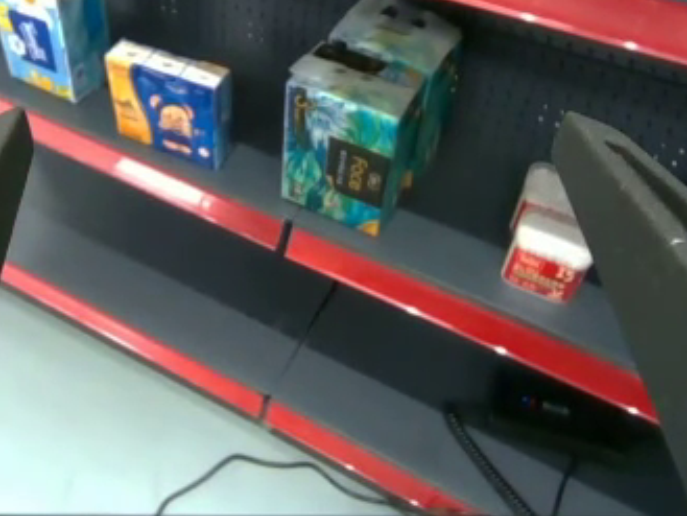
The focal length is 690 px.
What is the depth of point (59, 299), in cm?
115.5
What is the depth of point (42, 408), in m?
1.123
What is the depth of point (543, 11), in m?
0.513
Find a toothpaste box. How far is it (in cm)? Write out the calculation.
Location: (170, 88)
Endpoints: (111, 88), (230, 121)
Span in pixels = sqrt((230 - 111)**2 + (121 - 88)**2) = 123 px
True span ~ 15.7 cm
Distance from the camera = focal length * true span / span in pixels = 690 * 15.7 / 123 = 88.1 cm
